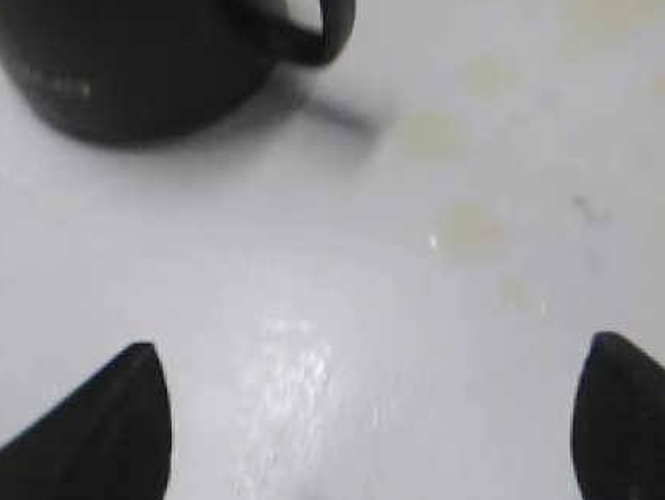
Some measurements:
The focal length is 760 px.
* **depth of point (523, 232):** 22.0 centimeters
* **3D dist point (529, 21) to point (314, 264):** 11.7 centimeters
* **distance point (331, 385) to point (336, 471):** 2.2 centimeters
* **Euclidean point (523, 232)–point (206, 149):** 10.0 centimeters
